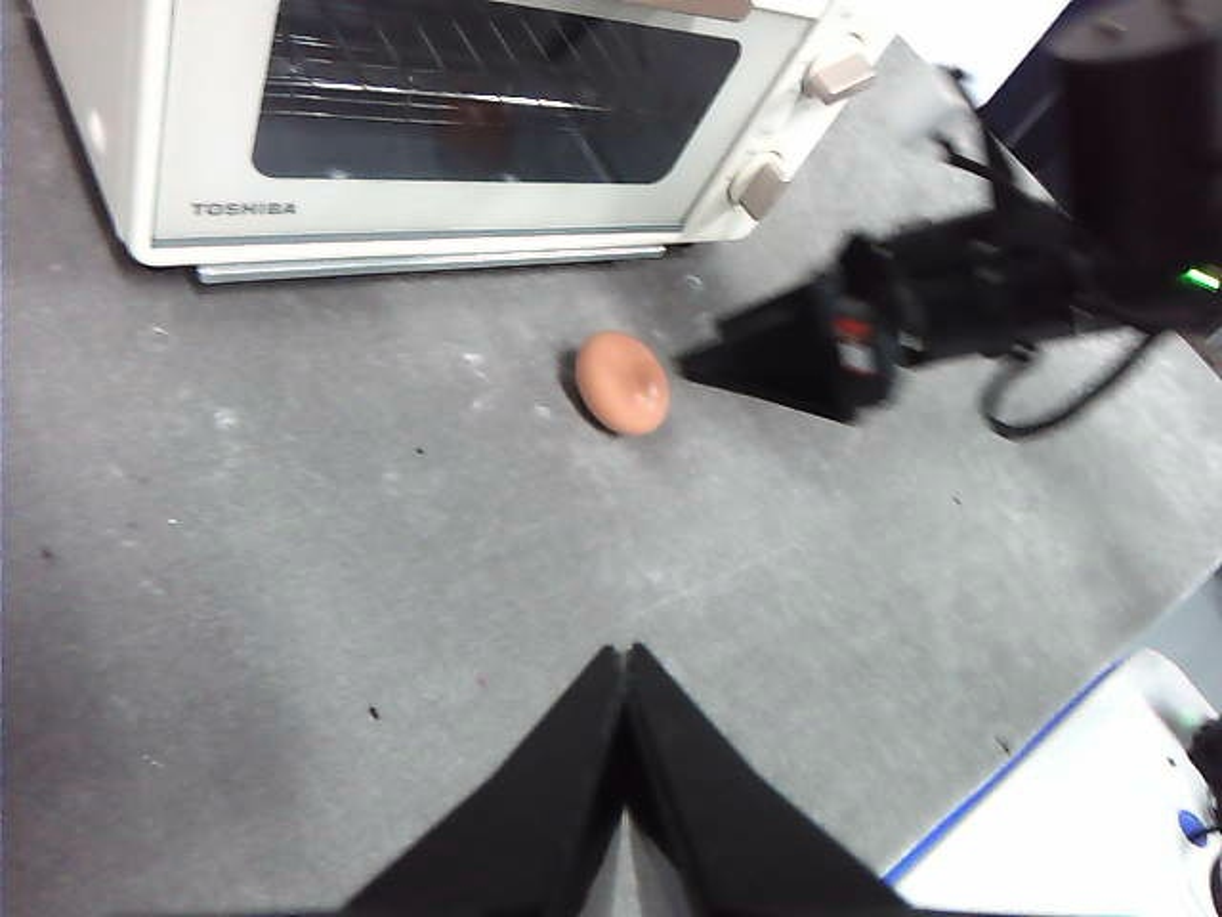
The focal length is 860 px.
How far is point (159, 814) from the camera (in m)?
0.271
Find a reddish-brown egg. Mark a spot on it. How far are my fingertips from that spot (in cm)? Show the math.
Where the fingertips would meet: pixel (632, 668), depth ≈ 12.3 cm
Reddish-brown egg: pixel (621, 377), depth ≈ 44.0 cm
Ahead = object depth - fingertip depth = 44.0 - 12.3 = 31.7 cm
Right of the fingertips ≈ -0.3 cm
Down from the fingertips ≈ -7.2 cm
Straight-line distance = √(ahead² + right² + down²) = √(31.7² + (-0.3)² + (-7.2)²) = 32.5 cm
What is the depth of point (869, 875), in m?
0.067
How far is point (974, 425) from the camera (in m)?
0.622
